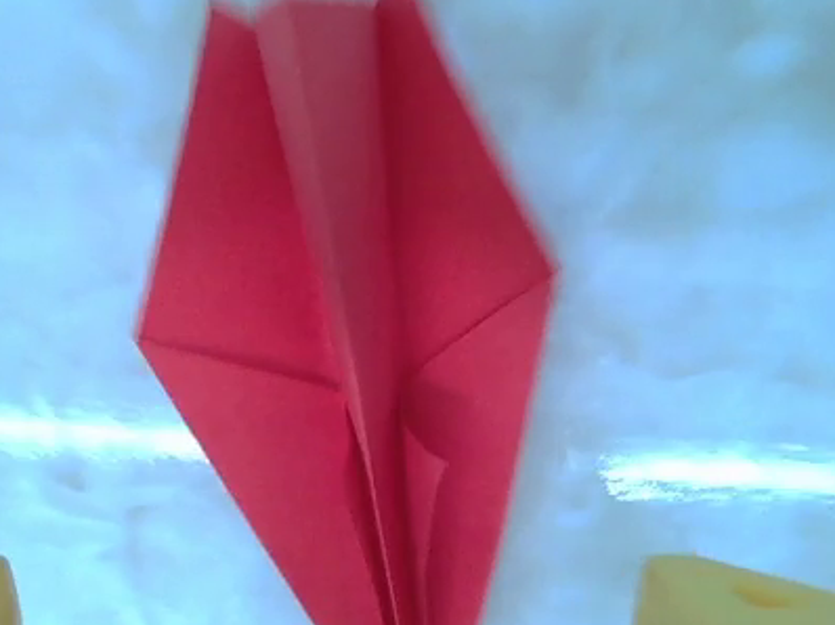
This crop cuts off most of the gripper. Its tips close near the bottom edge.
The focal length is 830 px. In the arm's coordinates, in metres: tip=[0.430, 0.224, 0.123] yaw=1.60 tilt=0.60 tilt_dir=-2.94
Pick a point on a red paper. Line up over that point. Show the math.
Red paper: pixel (315, 279)
Going straight down, the gripper lands at: (377, 491)
Offset right in the image ≈ -0.015 m
Offset up in the image ≈ 0.052 m
Image right, in the arm's axes = (cos(yaw), sin(yaw)) = (cos(1.60), sin(1.60)) = (-0.029, 1.000)
Image up, in the arm's axes = (-sin(yaw), cos(yaw)) = (-1.000, -0.029)
Move = offset right × image right + offset up × image up = -0.015 × (-0.029, 1.000) + 0.052 × (-1.000, -0.029) = (-0.052, -0.017) m
Goal = tip + move = (0.430, 0.224) + (-0.052, -0.017) = (0.378, 0.207) m
Distance to move = √((-0.052)² + (-0.017)²) = 0.055 m
Lined up before moving (within 0.02 m)? 0.055 ≥ 0.02, so no
